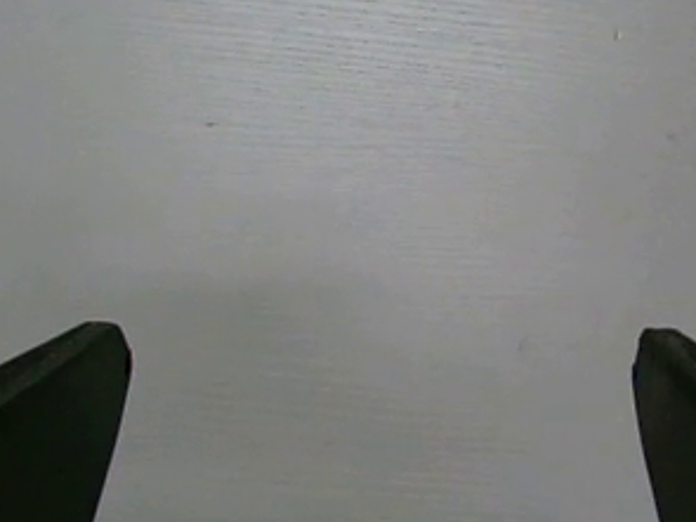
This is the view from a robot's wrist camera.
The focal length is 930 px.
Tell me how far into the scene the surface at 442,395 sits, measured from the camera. Roughly 42.1 cm.
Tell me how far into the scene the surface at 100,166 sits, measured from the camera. Roughly 40.9 cm.
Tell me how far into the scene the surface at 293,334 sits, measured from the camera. Roughly 41.6 cm.
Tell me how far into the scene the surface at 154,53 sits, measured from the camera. Roughly 41.0 cm.
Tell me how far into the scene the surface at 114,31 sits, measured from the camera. Roughly 40.9 cm.
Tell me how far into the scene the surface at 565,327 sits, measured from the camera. Roughly 42.4 cm.
